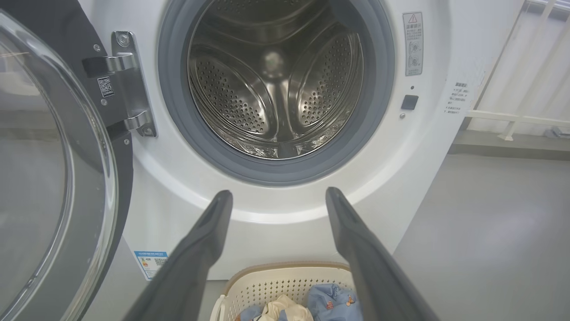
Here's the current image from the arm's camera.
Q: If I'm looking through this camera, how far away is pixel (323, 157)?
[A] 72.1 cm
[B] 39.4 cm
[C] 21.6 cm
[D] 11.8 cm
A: B
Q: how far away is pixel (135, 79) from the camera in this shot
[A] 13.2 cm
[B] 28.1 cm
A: B
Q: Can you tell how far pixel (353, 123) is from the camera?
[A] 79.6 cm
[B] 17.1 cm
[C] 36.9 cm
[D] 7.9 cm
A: C
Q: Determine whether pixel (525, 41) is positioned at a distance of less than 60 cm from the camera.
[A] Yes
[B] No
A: B
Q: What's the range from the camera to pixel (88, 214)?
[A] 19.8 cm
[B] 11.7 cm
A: A
